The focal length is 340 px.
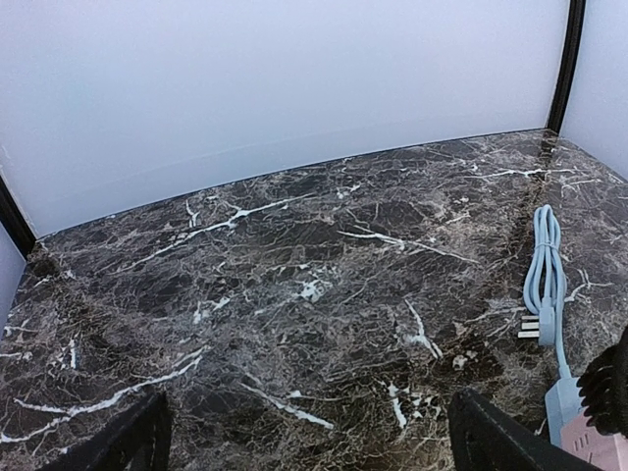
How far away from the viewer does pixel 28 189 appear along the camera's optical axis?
417 millimetres

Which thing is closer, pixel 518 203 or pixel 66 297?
pixel 66 297

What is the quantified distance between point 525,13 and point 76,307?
916 mm

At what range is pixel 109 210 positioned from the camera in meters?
0.49

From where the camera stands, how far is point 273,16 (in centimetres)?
39.7

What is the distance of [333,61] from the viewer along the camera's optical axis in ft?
1.52

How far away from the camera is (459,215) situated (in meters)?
0.41

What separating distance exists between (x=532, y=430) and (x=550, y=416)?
0.02 metres

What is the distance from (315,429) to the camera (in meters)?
0.23

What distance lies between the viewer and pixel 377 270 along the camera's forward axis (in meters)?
0.35

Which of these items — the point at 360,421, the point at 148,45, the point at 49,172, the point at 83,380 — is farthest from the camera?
the point at 49,172

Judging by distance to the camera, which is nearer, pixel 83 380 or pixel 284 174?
pixel 83 380

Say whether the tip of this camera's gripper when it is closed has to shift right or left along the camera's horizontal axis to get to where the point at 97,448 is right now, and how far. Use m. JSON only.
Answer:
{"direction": "left", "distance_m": 0.050}

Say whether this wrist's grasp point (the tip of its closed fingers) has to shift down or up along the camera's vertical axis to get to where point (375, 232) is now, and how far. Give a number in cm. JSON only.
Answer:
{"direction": "up", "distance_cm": 6.0}

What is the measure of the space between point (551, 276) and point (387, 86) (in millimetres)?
387

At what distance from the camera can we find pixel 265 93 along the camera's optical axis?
465mm

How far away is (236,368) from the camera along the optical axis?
27.4 cm

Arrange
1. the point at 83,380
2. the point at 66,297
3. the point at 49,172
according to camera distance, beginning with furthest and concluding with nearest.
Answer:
the point at 49,172 > the point at 66,297 > the point at 83,380

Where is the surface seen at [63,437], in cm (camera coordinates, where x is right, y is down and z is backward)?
(-22.0, 18.2, -21.2)

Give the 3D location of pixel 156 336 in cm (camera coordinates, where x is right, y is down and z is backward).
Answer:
(-14.8, 9.8, -30.2)

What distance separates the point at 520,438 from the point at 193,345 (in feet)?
0.94

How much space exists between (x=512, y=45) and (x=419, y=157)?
346 mm

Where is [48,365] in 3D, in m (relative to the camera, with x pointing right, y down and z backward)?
(-0.275, 0.138, -0.269)

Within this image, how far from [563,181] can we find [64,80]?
81.2cm

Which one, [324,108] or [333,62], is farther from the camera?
[324,108]

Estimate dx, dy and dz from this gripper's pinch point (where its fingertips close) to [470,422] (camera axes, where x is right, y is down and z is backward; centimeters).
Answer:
(4.5, -0.1, 1.4)

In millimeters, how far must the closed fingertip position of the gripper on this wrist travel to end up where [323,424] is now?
167
